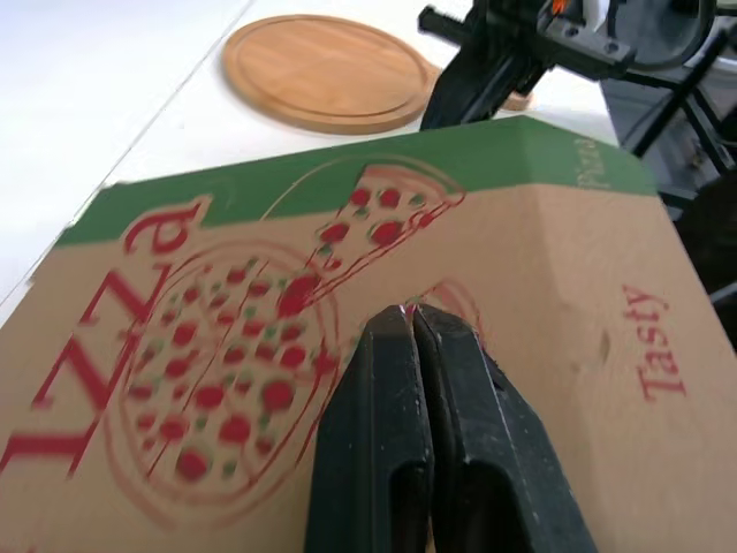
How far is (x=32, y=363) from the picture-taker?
13.3 cm

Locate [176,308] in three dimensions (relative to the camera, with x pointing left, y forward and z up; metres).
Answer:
(0.060, 0.141, -0.010)

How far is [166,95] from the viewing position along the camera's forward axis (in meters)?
0.336

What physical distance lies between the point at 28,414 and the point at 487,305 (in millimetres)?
127

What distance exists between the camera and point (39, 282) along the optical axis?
6.04 inches

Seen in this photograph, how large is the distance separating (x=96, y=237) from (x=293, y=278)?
3.46 inches

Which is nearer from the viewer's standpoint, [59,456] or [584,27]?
[59,456]

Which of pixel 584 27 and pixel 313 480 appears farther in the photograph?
pixel 584 27

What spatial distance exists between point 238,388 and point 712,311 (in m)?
0.123

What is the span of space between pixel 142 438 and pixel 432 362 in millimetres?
84

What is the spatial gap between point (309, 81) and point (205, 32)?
11.8 cm

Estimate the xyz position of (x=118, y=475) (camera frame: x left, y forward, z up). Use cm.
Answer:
(6.1, 10.9, -4.8)

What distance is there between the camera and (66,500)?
0.107 metres

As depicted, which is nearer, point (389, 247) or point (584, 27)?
point (389, 247)

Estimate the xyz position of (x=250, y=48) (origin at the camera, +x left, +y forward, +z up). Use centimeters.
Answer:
(10.0, 37.7, 19.1)

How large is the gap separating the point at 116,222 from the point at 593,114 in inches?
15.21

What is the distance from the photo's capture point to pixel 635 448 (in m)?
0.090

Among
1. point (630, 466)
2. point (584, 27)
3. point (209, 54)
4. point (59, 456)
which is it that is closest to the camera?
point (630, 466)

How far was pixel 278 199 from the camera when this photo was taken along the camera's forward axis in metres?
0.160

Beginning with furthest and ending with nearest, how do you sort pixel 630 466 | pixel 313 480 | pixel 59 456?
1. pixel 59 456
2. pixel 630 466
3. pixel 313 480

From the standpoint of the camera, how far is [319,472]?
61 mm

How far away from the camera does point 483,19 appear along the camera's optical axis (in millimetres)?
214

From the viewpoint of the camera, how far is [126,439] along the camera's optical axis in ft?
0.376
